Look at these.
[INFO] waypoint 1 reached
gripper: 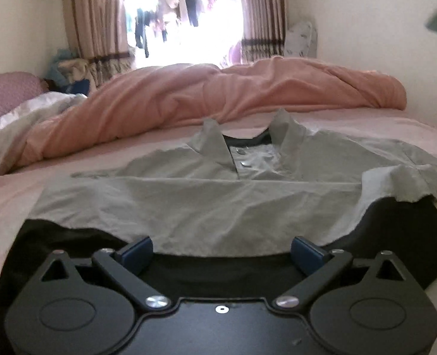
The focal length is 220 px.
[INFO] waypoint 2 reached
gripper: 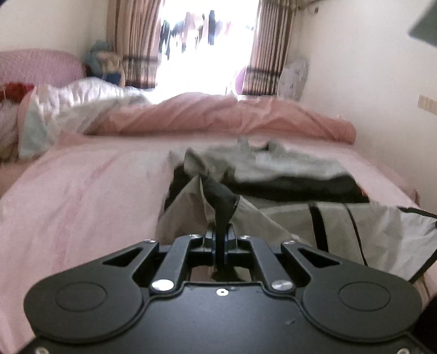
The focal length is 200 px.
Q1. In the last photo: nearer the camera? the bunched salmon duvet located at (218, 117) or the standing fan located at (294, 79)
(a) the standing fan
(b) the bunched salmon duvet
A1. (b)

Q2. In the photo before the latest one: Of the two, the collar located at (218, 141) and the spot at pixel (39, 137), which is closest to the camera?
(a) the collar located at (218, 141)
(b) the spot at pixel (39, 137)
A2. (a)

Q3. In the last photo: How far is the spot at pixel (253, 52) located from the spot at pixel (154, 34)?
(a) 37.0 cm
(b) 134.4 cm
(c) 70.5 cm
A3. (b)

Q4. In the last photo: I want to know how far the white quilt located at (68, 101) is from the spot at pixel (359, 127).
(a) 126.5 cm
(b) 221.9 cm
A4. (b)

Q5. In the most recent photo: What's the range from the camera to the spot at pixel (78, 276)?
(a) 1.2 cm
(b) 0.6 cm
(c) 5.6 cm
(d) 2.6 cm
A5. (c)

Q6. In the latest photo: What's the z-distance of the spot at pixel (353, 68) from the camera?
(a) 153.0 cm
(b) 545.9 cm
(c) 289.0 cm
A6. (a)

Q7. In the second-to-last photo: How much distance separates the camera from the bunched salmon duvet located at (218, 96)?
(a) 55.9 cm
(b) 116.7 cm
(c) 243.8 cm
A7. (a)

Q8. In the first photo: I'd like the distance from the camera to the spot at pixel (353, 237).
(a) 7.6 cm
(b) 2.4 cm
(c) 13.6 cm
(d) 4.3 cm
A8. (c)

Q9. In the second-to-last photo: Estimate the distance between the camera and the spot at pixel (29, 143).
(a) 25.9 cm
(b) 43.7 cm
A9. (b)

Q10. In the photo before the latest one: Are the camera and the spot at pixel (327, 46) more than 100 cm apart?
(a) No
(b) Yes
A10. (b)

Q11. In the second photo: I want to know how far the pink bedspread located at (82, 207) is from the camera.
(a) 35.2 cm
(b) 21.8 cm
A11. (a)

